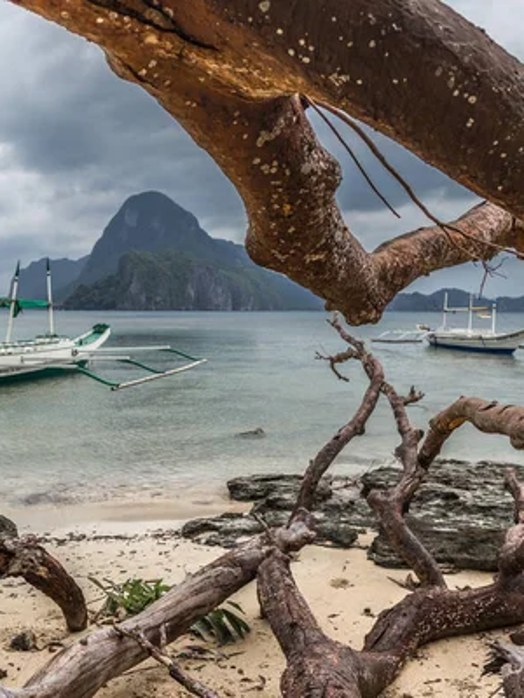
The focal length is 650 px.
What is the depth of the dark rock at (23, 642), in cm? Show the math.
Endpoints: (8, 643), (37, 643)
True span ≈ 17.0 cm
Span in the image = 37 - 8 = 29 px
Depth = focal length * true span / span in the image = 650 * 17.0 / 29 = 381.0 cm
